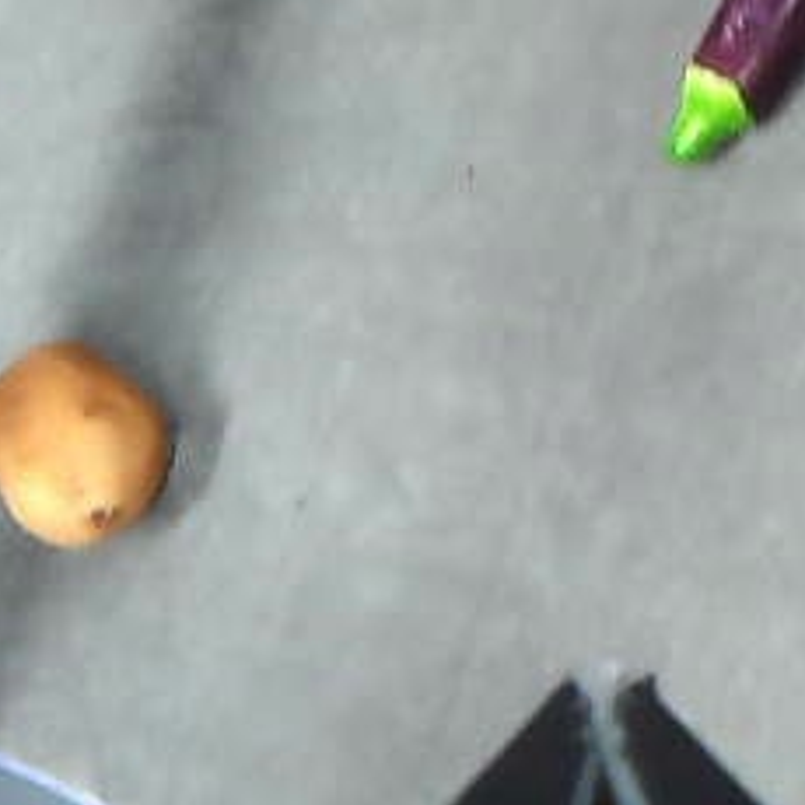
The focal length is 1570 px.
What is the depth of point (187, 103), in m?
0.691
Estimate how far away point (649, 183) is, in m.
0.536
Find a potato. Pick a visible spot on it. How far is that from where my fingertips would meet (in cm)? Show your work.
Where the fingertips would meet: pixel (614, 715), depth ~ 13.4 cm
Potato: pixel (71, 442), depth ~ 57.4 cm
Forward = object depth - fingertip depth = 57.4 - 13.4 = 44.0 cm
Right of the fingertips ~ -19.7 cm
Down from the fingertips ~ -1.4 cm
Straight-line distance = sqrt(forward**2 + right**2 + down**2) = sqrt(44.0**2 + (-19.7)**2 + (-1.4)**2) = 48.2 cm
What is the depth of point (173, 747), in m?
0.566
